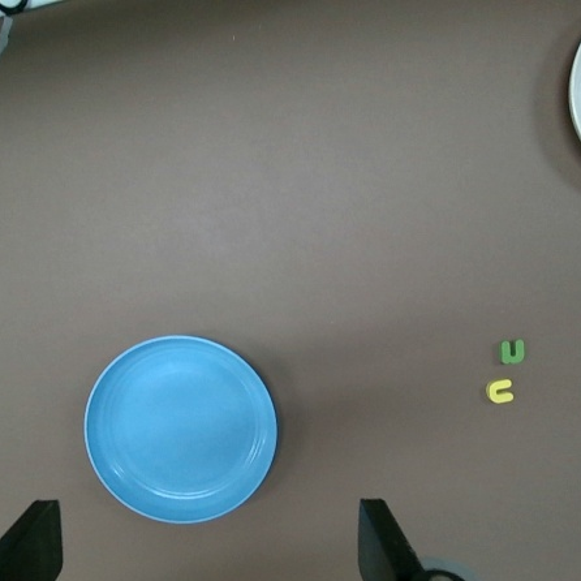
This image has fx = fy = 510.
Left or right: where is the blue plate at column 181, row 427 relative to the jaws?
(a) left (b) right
a

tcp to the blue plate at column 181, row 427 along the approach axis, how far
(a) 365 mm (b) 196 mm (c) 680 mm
a

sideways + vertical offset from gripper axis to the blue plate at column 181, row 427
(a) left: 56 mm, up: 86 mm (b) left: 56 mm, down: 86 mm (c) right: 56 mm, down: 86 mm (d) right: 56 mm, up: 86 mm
b

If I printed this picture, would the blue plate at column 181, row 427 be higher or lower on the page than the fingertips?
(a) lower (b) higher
b

